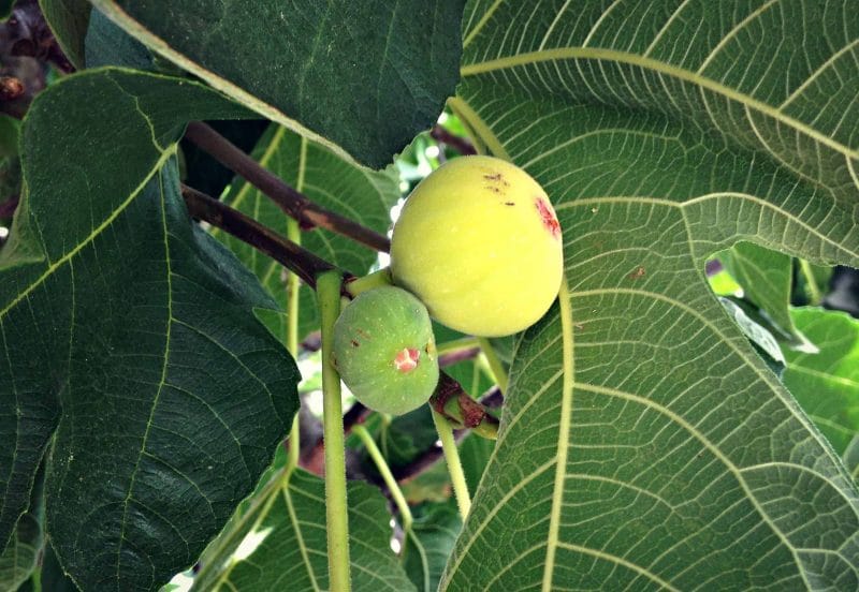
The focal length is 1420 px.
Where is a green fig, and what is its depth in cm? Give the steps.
Location: (387, 350)
Edge pixels: (373, 289), (401, 414)
Apparent size = √((401 - 373)² + (414 - 289)²) = 128 px
True size ≈ 3.3 cm
Depth = focal length × true size / apparent size = 1420 × 3.3 / 128 = 36.6 cm
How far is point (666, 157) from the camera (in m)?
0.39
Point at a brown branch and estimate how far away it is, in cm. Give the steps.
Location: (281, 190)
Edge pixels: (187, 130), (389, 250)
Apparent size = √((389 - 187)² + (250 - 130)²) = 235 px
True size ≈ 7.4 cm
Depth = focal length × true size / apparent size = 1420 × 7.4 / 235 = 44.7 cm
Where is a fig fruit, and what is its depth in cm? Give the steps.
Location: (479, 247)
Edge pixels: (438, 169), (522, 328)
Apparent size = √((522 - 438)² + (328 - 169)²) = 180 px
True size ≈ 4.7 cm
Depth = focal length × true size / apparent size = 1420 × 4.7 / 180 = 37.1 cm
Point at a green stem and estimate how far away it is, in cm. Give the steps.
Location: (293, 340)
Edge pixels: (293, 220), (293, 467)
Apparent size = 467 - 220 = 247 px
True size ≈ 8.5 cm
Depth = focal length × true size / apparent size = 1420 × 8.5 / 247 = 48.9 cm
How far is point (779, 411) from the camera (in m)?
0.37
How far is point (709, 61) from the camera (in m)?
0.37
